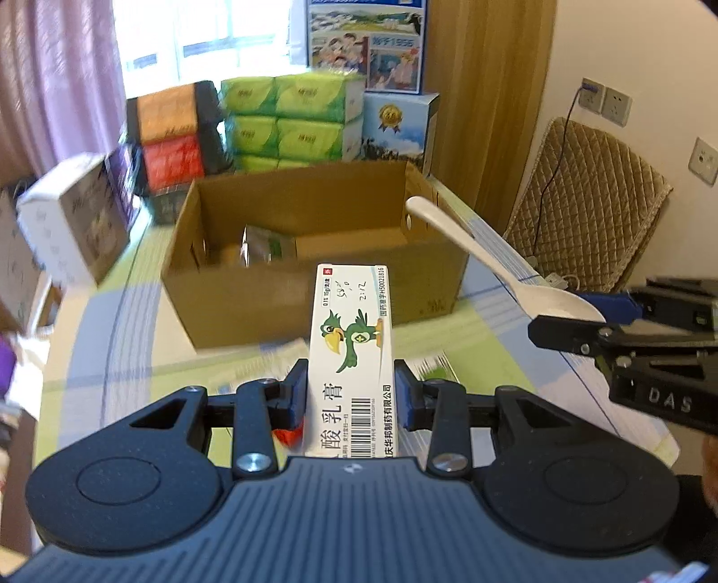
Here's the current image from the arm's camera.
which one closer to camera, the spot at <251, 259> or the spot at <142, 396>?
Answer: the spot at <142, 396>
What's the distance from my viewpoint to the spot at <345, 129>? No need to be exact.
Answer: 516 millimetres
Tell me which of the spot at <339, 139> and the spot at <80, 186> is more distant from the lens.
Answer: the spot at <339, 139>
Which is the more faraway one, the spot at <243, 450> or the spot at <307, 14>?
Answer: the spot at <307, 14>
